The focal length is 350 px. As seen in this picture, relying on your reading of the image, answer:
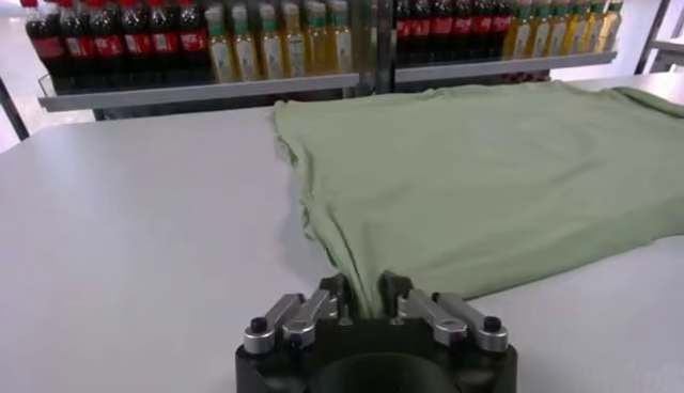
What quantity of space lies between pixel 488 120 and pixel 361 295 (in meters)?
0.376

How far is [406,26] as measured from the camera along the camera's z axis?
1082 mm

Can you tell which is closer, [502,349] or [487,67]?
[502,349]

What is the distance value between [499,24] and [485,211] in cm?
110.3

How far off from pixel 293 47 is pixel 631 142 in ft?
2.872

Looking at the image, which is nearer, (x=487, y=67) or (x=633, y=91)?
(x=633, y=91)

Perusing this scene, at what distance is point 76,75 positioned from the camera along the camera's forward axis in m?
0.956

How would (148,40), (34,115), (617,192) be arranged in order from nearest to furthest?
(617,192) < (148,40) < (34,115)

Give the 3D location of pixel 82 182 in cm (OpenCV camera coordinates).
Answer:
(-28.6, -2.2, 38.5)

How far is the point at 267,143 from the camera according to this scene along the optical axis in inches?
18.27

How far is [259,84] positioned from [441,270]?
93.5 centimetres

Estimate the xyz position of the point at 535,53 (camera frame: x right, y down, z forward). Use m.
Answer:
(0.677, -0.517, 1.222)

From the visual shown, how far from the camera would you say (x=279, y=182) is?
37.7 centimetres

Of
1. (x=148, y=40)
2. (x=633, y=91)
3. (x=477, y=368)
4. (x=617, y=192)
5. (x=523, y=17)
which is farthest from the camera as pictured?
(x=523, y=17)

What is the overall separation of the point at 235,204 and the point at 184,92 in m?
0.815

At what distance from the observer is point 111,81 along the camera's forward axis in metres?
0.981

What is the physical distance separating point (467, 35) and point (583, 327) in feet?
3.770

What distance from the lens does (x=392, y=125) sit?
496mm

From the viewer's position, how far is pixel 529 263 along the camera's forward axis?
0.269m

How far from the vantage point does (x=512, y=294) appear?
258 millimetres

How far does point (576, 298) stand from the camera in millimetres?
234

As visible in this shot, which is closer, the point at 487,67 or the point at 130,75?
the point at 130,75

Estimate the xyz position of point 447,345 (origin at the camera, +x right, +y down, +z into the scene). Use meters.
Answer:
(0.049, 0.067, 0.164)
